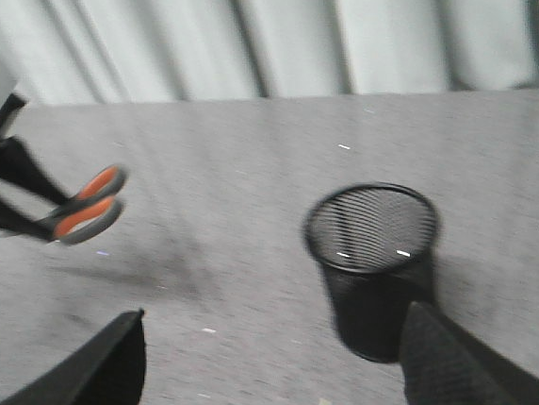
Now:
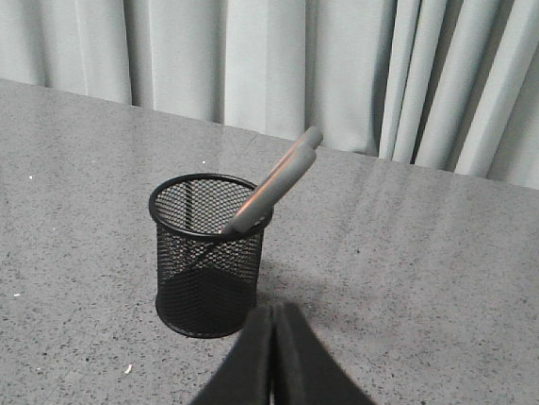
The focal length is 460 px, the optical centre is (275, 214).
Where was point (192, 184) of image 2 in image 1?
[343, 200]
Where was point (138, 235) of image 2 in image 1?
[300, 248]
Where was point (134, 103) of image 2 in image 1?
[263, 94]
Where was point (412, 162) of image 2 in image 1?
out of view
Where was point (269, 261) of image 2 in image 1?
[440, 255]
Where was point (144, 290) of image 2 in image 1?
[319, 310]
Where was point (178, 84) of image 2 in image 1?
[302, 65]
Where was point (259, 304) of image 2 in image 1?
[443, 314]
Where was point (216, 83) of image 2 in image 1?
[340, 52]
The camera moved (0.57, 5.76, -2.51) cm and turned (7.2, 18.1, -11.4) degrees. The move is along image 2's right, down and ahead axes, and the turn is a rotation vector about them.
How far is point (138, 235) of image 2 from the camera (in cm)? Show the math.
In image 1: (300, 248)
Lens distortion: small
Corrected for the turn = (300, 248) rotated by (-7.2, -18.1, 11.4) degrees = (138, 299)
Parallax in y = 299 − 235 = 64 px
Pixels from centre = 299 − 214 = 85 px
Depth = (focal length × move down − pixels from centre × move ahead) / parallax = (460 × 5.76 − 85 × (-2.51)) / 64 = (2649.6 − (-213.35)) / 64 = 2862.95 / 64 = 44.7 cm
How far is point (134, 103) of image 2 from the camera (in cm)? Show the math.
In image 1: (263, 94)
Lens distortion: small
Corrected for the turn = (263, 94) rotated by (-7.2, -18.1, 11.4) degrees = (134, 135)
Parallax in y = 135 − 103 = 32 px
Pixels from centre = 135 − 214 = -79 px
Depth = (focal length × move down − pixels from centre × move ahead) / parallax = (460 × 5.76 − (-79) × (-2.51)) / 32 = (2649.6 − 198.29) / 32 = 2451.31 / 32 = 76.6 cm
